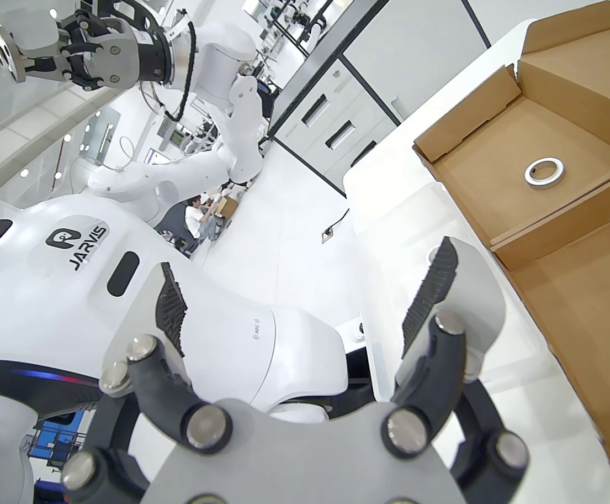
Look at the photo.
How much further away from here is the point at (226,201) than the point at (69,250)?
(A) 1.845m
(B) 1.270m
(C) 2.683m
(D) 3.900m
D
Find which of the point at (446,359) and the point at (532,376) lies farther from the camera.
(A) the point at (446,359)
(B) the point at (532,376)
B
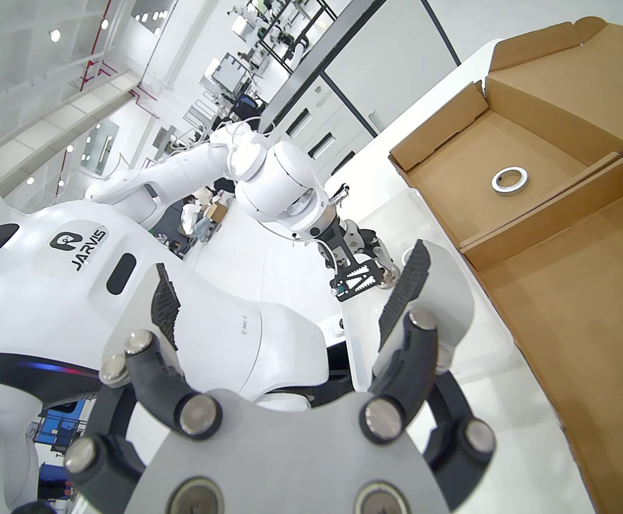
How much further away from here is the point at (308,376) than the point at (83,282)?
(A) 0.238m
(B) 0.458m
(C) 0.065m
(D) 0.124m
A
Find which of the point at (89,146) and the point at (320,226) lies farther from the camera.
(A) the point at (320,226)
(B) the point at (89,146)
B
